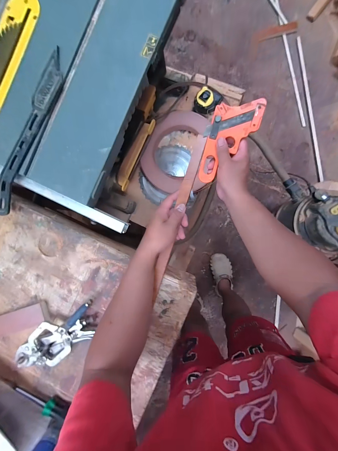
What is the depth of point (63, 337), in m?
0.41
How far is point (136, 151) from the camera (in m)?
0.65
